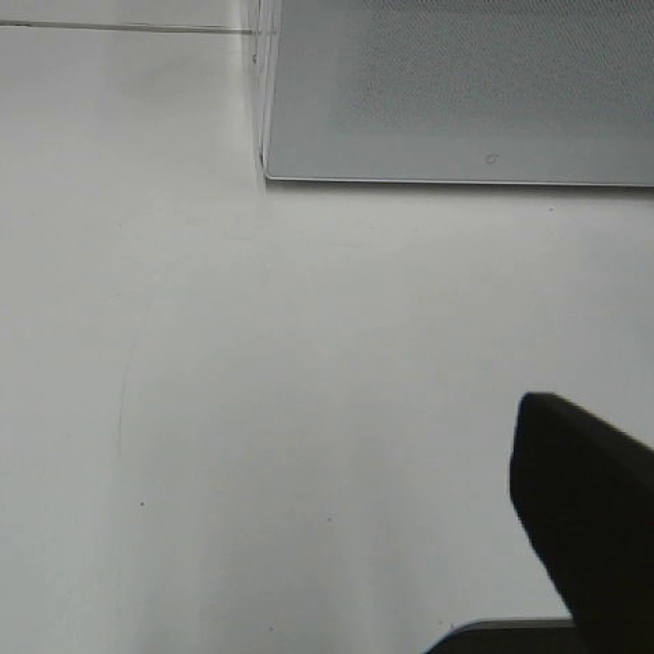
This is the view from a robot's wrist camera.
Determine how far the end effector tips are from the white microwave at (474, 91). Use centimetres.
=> roughly 43.7cm
